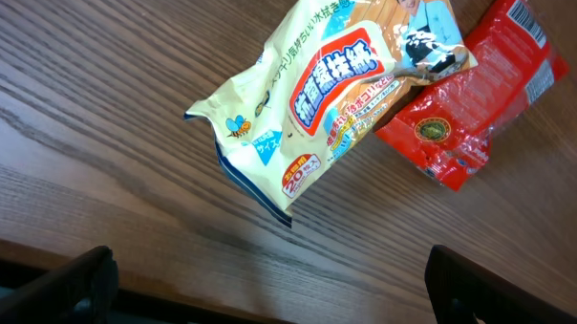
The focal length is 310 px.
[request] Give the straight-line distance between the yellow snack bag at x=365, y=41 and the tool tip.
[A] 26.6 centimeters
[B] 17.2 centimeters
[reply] B
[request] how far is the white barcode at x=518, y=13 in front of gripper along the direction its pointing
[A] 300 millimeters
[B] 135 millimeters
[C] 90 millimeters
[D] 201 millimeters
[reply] D
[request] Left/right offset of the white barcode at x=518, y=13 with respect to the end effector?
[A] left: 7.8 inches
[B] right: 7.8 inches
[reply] B
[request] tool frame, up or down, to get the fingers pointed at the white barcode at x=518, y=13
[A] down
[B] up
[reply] B
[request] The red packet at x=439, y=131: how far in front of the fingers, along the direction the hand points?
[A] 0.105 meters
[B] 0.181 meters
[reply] B
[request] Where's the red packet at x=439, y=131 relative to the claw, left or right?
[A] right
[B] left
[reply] A
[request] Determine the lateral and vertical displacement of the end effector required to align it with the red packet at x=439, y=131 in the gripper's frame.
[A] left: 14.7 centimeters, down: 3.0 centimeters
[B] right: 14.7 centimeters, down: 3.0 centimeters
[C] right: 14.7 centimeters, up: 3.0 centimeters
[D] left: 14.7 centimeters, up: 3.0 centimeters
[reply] B
